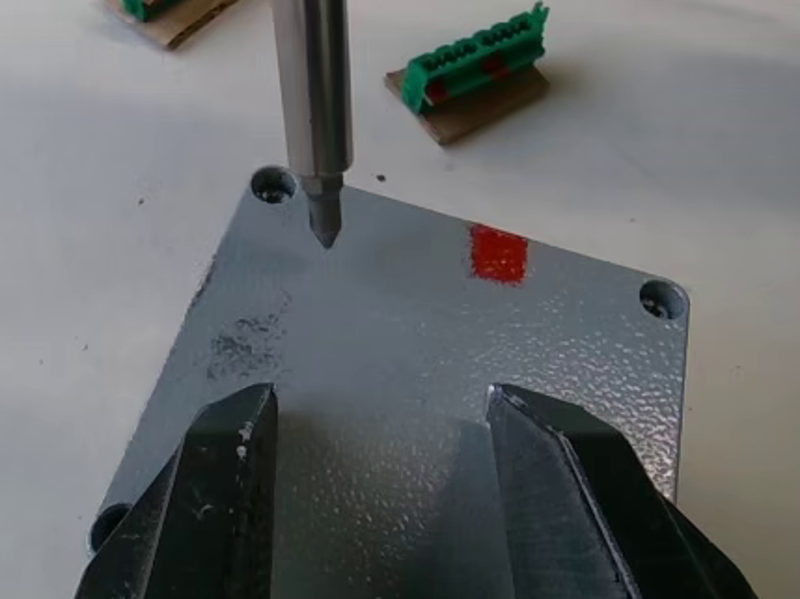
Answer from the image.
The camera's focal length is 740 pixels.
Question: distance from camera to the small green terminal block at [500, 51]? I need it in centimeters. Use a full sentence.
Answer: From the viewpoint of this photo, the small green terminal block at [500, 51] is 20.5 centimeters away.

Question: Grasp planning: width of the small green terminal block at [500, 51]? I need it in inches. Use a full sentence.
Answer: Side to side, the width of the small green terminal block at [500, 51] is about 0.5 inches.

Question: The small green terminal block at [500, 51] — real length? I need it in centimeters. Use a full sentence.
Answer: The overall length of the small green terminal block at [500, 51] works out to 4.5 centimeters.

